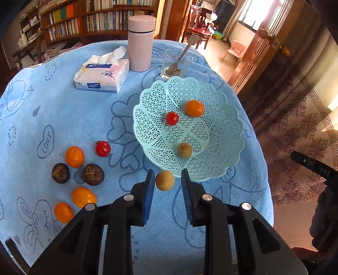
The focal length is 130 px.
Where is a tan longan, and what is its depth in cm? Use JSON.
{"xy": [165, 180], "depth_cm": 12.8}
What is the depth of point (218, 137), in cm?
26.8
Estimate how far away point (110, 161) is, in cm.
22.0
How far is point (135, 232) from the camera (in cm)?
17.7
